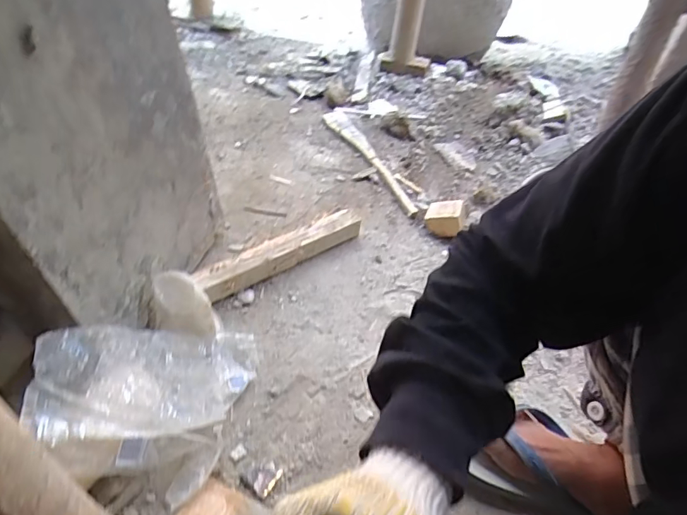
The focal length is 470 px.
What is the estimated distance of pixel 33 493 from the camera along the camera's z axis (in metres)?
0.237

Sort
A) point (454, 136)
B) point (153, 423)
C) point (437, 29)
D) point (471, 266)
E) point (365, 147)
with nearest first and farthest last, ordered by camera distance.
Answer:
point (471, 266)
point (153, 423)
point (365, 147)
point (454, 136)
point (437, 29)

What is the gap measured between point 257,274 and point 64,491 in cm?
42.8

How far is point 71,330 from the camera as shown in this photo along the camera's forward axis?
1.544ft

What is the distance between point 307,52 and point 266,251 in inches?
35.01

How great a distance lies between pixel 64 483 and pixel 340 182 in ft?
2.313

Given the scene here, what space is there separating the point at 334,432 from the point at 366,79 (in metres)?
0.904

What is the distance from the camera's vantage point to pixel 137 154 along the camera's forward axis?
52.5 cm

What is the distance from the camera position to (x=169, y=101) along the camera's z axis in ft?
1.867

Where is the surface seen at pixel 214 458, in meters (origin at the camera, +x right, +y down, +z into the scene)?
(-0.134, 0.208, 0.479)

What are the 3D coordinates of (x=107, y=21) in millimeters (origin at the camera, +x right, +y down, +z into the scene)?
(-235, -235, 457)

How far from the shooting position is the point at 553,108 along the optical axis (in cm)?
111.3

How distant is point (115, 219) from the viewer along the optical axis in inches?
20.24

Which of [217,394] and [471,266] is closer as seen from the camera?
[471,266]

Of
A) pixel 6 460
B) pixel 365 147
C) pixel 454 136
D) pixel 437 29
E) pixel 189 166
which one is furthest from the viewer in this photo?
pixel 437 29

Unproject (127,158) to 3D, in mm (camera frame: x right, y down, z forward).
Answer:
(-239, -110, 511)

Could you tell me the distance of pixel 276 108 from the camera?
1.082 m

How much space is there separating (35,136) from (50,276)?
0.130 m

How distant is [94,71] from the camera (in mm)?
446

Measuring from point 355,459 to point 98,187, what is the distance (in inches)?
15.87

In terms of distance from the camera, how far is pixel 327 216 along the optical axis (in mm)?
782

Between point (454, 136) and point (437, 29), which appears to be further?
point (437, 29)

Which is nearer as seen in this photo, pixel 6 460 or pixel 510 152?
pixel 6 460
